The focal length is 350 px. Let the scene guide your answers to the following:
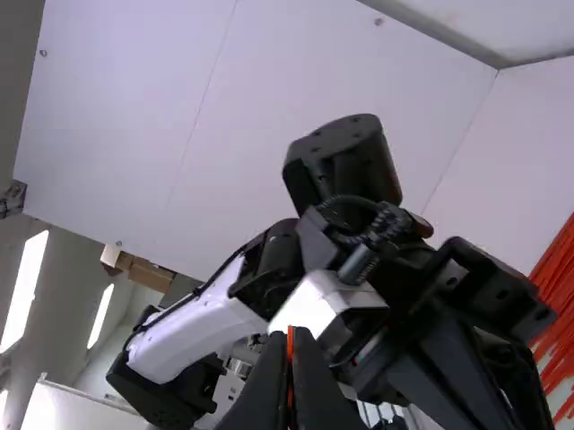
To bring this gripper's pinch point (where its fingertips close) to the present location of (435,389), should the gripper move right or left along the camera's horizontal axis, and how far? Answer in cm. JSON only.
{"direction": "right", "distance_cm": 6.5}

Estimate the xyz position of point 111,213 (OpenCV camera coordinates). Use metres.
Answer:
(-0.442, -0.014, 0.877)

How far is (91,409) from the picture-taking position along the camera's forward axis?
10.892 ft

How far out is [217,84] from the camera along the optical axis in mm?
796

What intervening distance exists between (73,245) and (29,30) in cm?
306.6

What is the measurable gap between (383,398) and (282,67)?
74.7cm

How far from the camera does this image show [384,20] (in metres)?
0.771

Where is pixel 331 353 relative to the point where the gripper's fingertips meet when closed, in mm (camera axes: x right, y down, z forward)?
(18, 24, 60)

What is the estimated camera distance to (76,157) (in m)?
0.836

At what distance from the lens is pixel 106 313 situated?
433.0cm

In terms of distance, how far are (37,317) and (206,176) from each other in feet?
10.981

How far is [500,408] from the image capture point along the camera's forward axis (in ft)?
0.451

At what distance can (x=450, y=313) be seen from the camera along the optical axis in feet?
0.523

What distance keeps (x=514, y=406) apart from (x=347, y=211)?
0.416 feet

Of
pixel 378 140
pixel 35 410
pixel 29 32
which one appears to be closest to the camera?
pixel 378 140

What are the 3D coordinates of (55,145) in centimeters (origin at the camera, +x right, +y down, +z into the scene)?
(-55.4, -17.5, 82.9)

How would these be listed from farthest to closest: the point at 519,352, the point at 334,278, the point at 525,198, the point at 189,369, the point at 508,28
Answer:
the point at 508,28 → the point at 525,198 → the point at 189,369 → the point at 519,352 → the point at 334,278

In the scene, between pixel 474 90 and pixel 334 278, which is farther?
pixel 474 90

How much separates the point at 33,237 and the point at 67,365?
1833 mm

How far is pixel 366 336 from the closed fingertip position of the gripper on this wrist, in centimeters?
8.1

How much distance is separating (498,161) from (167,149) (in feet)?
2.351

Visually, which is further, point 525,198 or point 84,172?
point 84,172

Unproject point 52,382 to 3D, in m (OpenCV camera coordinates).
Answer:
(-2.458, 1.701, 3.629)

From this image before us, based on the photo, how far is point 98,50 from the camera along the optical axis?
77.3 cm

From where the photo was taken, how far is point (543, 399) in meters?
0.159

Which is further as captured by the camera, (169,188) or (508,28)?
(169,188)

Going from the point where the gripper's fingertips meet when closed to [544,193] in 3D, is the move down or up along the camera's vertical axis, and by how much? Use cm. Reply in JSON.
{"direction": "up", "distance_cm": 7.6}
